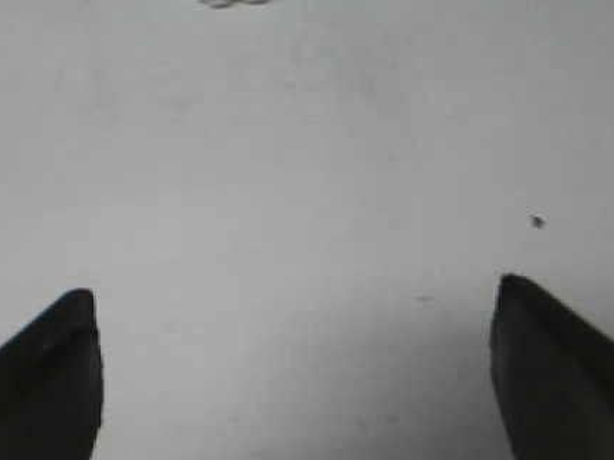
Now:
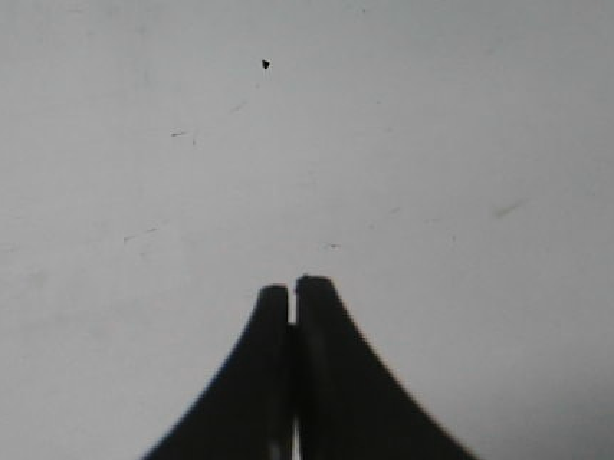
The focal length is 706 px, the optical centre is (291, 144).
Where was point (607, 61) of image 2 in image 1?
out of view
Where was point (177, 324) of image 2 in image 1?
out of view
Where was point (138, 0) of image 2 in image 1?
[392, 120]
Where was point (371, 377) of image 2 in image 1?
on the gripper
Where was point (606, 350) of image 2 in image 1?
out of view
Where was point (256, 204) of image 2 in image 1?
hidden
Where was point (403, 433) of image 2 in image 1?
on the gripper
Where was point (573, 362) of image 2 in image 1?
out of view
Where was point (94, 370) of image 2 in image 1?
out of view
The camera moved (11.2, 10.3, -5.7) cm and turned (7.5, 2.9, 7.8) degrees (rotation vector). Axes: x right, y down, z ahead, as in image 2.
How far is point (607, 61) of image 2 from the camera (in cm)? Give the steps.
Match in image 1: out of view, so can't triangulate
Estimated depth: about 35.8 cm
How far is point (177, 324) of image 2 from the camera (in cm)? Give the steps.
Match in image 1: out of view, so can't triangulate
Estimated depth: about 31.3 cm
